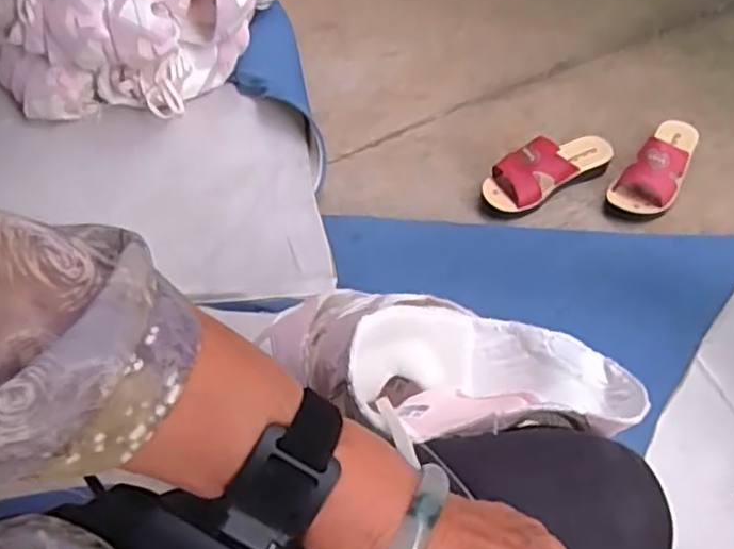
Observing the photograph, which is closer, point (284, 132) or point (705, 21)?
point (284, 132)

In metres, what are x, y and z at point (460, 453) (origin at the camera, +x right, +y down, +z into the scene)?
(0.056, 0.107, 0.424)

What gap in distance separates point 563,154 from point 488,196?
14.1 centimetres

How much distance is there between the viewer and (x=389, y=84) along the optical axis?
1208mm

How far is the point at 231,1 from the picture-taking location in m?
1.081

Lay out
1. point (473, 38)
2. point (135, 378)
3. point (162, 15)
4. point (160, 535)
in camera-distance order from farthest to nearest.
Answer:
point (473, 38) > point (162, 15) > point (160, 535) > point (135, 378)

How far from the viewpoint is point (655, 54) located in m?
1.246

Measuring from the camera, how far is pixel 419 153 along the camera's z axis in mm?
1111

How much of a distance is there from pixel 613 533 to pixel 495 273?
0.578 m

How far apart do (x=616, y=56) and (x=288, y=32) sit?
1.961 ft

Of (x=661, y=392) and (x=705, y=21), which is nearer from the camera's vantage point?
(x=661, y=392)

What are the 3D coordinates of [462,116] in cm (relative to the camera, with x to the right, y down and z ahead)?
(16.0, -26.4, 115.0)

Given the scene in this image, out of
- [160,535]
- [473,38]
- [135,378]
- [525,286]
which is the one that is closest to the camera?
[135,378]

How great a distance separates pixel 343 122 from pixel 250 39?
0.776 feet

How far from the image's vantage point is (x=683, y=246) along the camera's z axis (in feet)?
2.904

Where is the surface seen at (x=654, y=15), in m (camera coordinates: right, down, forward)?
(0.568, -0.512, 1.341)

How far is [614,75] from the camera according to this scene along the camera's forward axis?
119.8 centimetres

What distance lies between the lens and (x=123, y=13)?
1014mm

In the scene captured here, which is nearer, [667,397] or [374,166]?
[667,397]

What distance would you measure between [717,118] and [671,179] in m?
0.238

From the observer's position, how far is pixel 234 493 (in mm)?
288

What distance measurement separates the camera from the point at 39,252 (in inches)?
10.38

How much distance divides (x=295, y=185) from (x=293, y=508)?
0.802 meters
